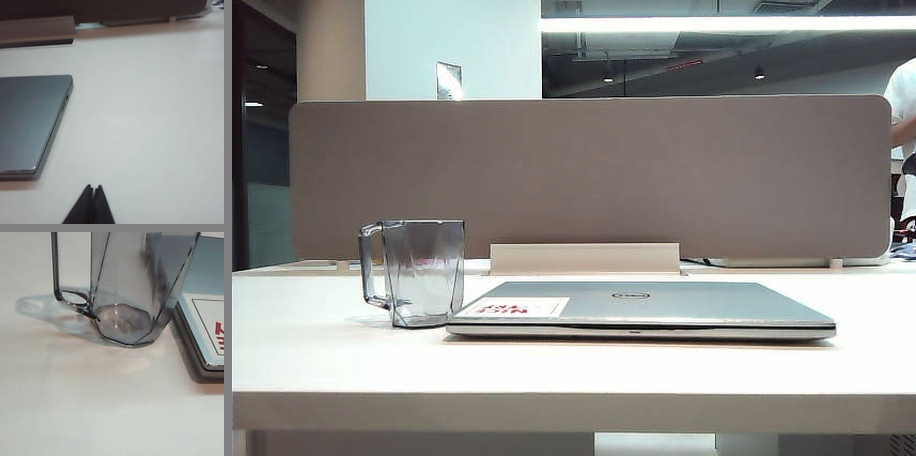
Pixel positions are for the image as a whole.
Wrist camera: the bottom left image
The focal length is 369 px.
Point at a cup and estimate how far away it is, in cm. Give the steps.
Pixel: (129, 265)
Endpoints: (50, 232), (180, 281)
Size in the image = √((180 - 50)² + (281 - 232)²) = 139 px
True size ≈ 9.9 cm
Distance from the camera = focal length × true size / size in the image = 369 × 9.9 / 139 = 26.3 cm
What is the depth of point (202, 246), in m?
0.427
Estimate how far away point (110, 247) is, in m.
0.246
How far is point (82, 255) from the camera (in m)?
0.400
